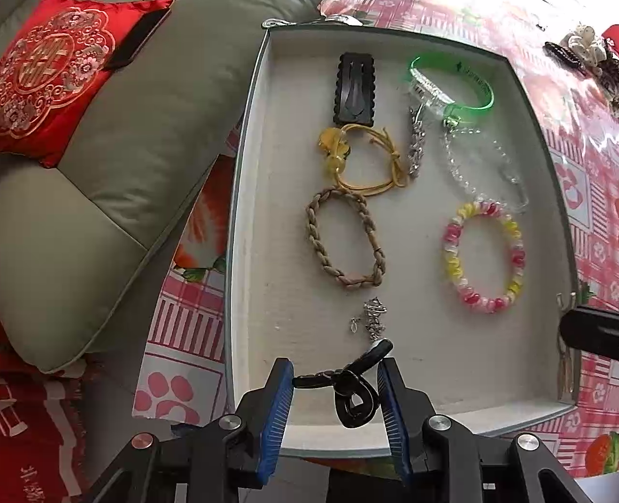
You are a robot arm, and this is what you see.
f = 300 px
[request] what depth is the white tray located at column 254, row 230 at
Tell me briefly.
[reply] The depth is 18.0 centimetres.
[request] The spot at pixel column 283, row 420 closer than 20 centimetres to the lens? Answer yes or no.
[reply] Yes
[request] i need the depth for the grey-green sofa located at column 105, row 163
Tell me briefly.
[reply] About 33.6 centimetres.
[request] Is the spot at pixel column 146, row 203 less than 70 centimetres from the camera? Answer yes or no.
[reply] Yes
